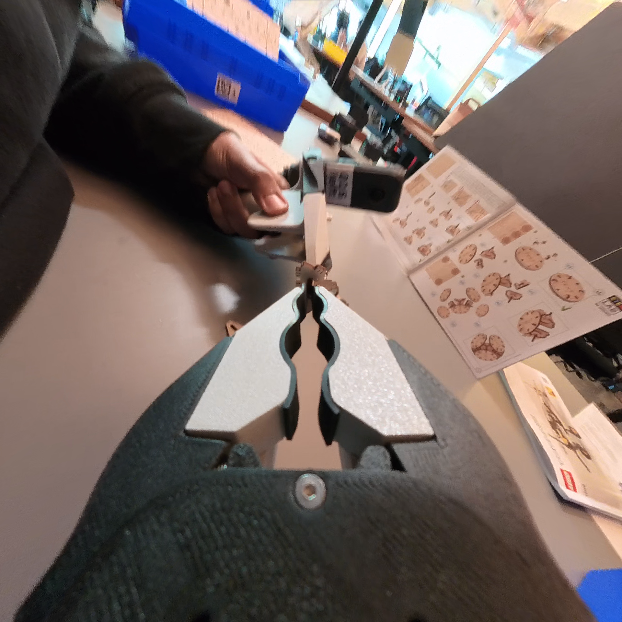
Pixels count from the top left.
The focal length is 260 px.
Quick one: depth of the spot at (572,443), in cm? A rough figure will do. roughly 34 centimetres
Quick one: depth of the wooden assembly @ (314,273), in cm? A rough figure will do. roughly 16 centimetres
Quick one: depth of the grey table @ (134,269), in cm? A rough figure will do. roughly 20 centimetres
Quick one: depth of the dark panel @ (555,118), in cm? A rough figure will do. roughly 38 centimetres
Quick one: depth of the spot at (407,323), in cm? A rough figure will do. roughly 34 centimetres
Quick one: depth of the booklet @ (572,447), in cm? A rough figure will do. roughly 33 centimetres
